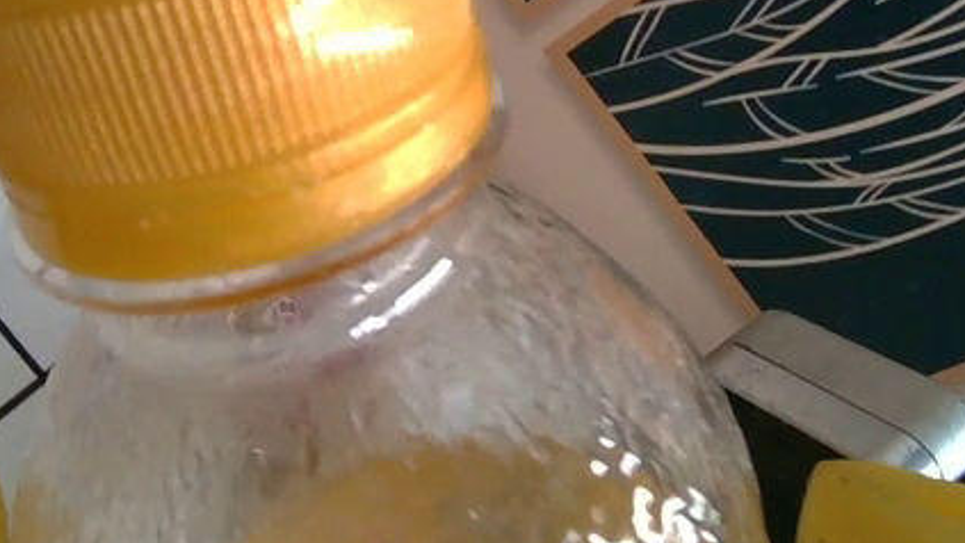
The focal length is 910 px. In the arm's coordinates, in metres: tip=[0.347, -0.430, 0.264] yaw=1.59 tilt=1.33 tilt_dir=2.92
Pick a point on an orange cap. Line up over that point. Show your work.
Orange cap: pixel (215, 58)
Spot straight below the gripper: (403, 502)
Error right in the picture ≈ -0.044 m
Error up in the picture ≈ 0.012 m
Picture right, in the arm's axes = (cos(yaw), sin(yaw)) = (cos(1.59), sin(1.59)) = (-0.019, 1.000)
Picture up, in the arm's axes = (-sin(yaw), cos(yaw)) = (-1.000, -0.019)
Move = error right × picture right + error up × picture up = -0.044 × (-0.019, 1.000) + 0.012 × (-1.000, -0.019) = (-0.011, -0.044) m
Goal = tip + move = (0.347, -0.430) + (-0.011, -0.044) = (0.336, -0.474) m
Distance to move = √((-0.011)² + (-0.044)²) = 0.045 m
Lined up before moving (within 0.02 m)? 0.045 ≥ 0.02, so no
